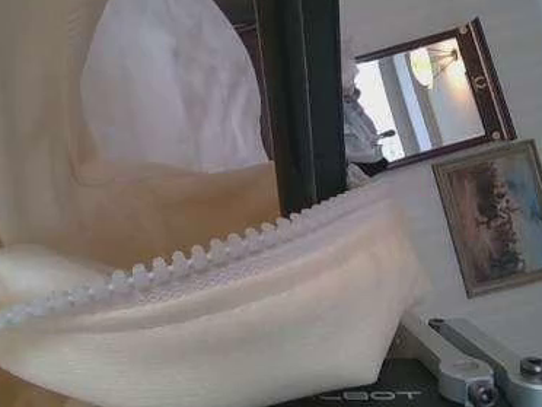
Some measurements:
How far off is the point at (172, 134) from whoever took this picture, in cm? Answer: I'd say 45.2 centimeters.
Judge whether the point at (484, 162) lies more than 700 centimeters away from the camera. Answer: No
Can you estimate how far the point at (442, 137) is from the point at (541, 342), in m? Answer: ~1.318 meters
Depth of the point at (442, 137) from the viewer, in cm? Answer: The depth is 330.7 centimeters.
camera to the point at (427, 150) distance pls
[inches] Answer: About 130.6 inches from the camera.
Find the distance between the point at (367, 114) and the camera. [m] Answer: 3.118 meters, roughly.
